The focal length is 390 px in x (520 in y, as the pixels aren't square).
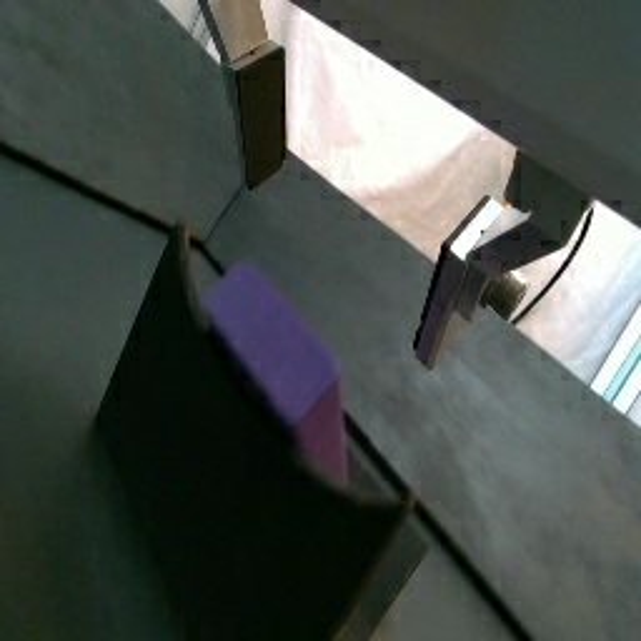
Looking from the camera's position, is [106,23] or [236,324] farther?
[106,23]

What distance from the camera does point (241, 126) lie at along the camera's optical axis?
13.7 cm

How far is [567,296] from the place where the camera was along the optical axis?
0.482 meters

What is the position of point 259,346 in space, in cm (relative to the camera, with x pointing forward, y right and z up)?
(12.5, -1.7, -0.6)

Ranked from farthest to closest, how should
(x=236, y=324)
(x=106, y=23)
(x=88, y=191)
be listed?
(x=106, y=23), (x=88, y=191), (x=236, y=324)

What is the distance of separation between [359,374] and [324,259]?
0.135 m

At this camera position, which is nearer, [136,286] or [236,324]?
[236,324]

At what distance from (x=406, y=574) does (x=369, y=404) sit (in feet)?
0.595

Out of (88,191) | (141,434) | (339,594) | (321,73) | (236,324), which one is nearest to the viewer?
(339,594)

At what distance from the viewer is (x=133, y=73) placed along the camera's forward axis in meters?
0.418

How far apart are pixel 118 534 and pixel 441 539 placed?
9.66 inches

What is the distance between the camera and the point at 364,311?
0.423m

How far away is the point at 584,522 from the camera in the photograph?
0.305 m

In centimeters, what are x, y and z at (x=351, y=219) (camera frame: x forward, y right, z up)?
(51.6, 5.1, 10.3)

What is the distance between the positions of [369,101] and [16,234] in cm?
54.5

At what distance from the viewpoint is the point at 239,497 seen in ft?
0.406

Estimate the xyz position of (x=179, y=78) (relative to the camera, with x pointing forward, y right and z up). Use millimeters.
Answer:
(472, -162, 223)

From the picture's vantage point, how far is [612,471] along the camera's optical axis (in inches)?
12.90

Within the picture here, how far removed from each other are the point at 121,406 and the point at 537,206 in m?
0.157

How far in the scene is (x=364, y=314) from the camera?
42.1 cm

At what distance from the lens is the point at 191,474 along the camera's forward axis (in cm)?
13.6

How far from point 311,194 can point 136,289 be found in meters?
0.309

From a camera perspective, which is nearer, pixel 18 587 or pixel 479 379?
pixel 18 587
